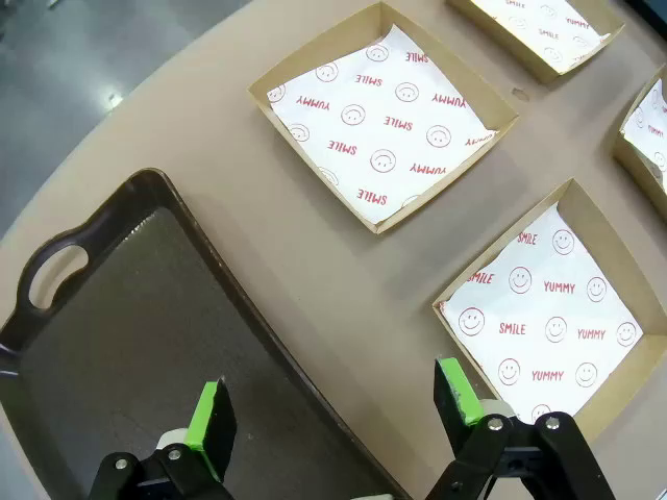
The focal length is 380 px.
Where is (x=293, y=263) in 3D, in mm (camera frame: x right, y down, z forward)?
(-27, 6, 253)

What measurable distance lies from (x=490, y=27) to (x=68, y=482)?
1.810 feet

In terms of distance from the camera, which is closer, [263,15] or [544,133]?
[544,133]

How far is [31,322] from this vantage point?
26.9 cm

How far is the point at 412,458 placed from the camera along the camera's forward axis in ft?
0.729

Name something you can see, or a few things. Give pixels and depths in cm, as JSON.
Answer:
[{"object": "dark brown tray", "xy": [116, 345], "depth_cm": 25.7}]

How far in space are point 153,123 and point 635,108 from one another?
1.374ft

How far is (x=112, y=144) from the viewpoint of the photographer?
292 millimetres

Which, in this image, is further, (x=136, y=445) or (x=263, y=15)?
(x=263, y=15)

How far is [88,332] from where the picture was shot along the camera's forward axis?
10.32 inches

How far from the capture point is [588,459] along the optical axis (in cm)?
6.7

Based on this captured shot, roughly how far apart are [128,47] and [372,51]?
5.641ft

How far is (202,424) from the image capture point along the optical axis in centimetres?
10.2

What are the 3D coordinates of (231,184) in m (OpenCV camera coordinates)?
(-0.075, -0.051, 0.268)

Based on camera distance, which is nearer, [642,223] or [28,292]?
[642,223]

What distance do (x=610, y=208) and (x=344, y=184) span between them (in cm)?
20.7

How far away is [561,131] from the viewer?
9.70 inches

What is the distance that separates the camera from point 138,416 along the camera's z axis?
24.5 cm
